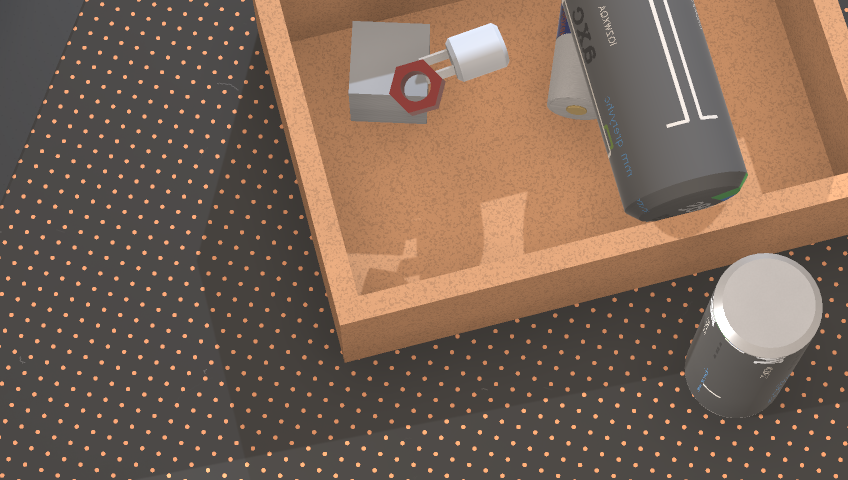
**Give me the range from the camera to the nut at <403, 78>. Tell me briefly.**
Estimated at 1.21 metres.

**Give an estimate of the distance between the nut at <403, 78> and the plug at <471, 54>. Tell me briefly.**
Around 0.04 metres.

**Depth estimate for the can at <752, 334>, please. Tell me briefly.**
Depth: 1.10 metres.

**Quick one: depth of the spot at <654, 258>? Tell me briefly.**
Estimated at 1.20 metres.

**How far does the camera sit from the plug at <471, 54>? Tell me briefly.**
About 1.22 metres from the camera.

